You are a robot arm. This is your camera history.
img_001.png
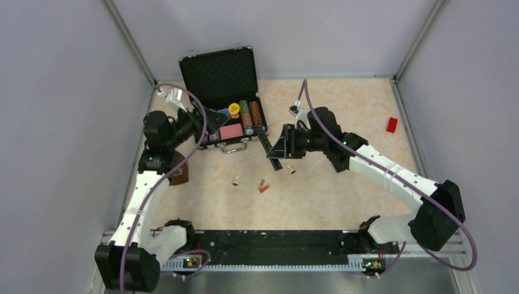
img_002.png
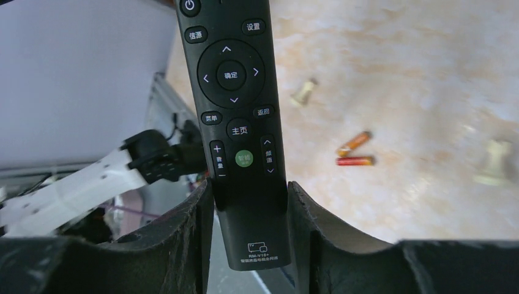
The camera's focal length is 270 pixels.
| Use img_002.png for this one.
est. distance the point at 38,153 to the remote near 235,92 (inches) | 29.6 |
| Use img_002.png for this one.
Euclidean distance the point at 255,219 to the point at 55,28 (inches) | 24.6 |
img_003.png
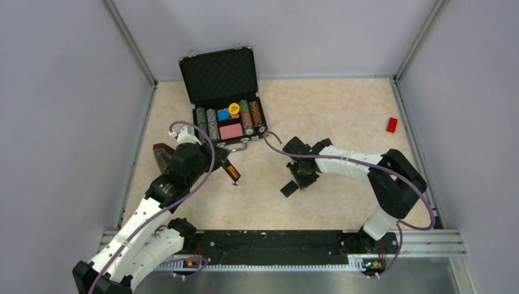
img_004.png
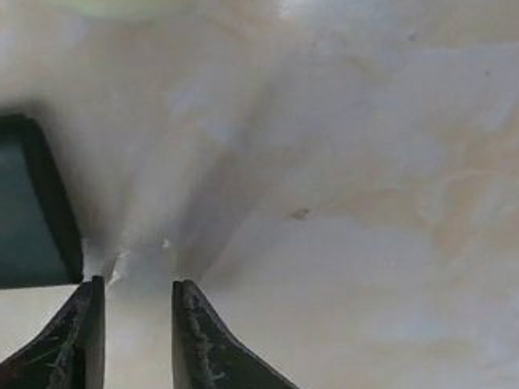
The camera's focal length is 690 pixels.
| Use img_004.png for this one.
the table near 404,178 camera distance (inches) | 5.5 |
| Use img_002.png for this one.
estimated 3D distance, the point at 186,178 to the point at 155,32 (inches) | 14.3 |
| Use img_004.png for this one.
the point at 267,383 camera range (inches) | 3.6 |
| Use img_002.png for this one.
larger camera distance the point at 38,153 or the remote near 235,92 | point at 38,153 |
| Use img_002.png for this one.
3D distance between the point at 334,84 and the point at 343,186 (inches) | 5.0 |
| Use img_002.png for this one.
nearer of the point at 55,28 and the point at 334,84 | point at 334,84 |
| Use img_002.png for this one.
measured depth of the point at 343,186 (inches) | 13.1 |
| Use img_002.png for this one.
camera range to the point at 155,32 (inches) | 25.2 |
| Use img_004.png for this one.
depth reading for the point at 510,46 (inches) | 4.9 |
